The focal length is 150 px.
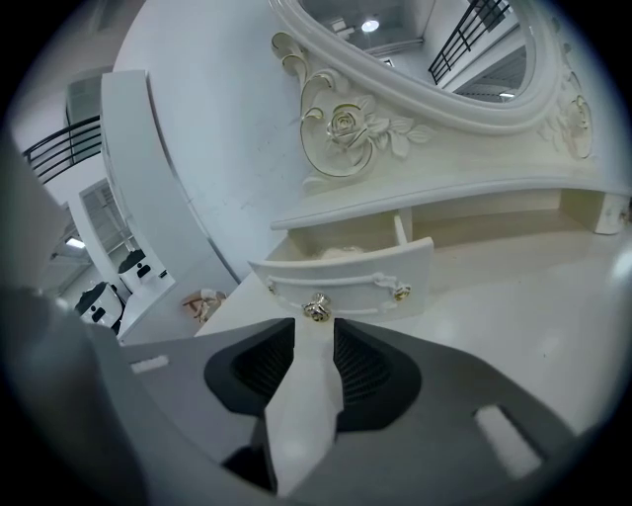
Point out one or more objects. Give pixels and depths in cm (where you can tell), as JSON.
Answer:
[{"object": "mirror", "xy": [435, 49]}, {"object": "cream tabletop", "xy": [533, 296]}, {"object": "drawer", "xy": [347, 277], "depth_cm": 11.4}]

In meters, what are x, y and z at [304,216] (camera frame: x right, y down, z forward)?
(-0.015, -0.043, 0.185)

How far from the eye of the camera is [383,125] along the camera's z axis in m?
0.190

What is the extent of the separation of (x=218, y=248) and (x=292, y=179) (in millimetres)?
608

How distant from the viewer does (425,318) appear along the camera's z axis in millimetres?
121

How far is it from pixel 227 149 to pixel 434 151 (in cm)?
53.1

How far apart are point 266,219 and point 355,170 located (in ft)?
1.102

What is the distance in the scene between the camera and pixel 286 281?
0.144m

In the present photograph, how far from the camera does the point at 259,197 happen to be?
437 mm

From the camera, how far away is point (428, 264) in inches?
3.71

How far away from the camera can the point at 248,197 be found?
0.453 metres

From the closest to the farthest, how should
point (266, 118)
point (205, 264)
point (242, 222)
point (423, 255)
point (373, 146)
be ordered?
1. point (423, 255)
2. point (373, 146)
3. point (266, 118)
4. point (242, 222)
5. point (205, 264)

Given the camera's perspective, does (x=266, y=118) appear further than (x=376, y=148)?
Yes

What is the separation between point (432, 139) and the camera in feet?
0.564

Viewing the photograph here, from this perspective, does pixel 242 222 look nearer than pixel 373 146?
No

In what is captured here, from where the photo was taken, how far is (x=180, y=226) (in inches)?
22.06

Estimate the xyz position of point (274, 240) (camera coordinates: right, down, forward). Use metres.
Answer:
(-0.150, -0.038, 0.520)

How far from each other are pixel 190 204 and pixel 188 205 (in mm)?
11
